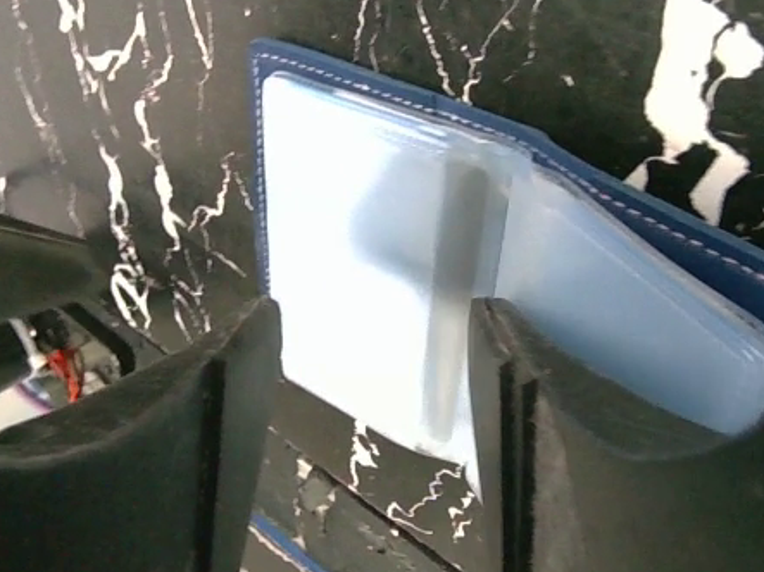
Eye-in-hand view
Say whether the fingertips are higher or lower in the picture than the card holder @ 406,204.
lower
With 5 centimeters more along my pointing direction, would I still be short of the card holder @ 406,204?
no
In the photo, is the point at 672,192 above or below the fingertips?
above
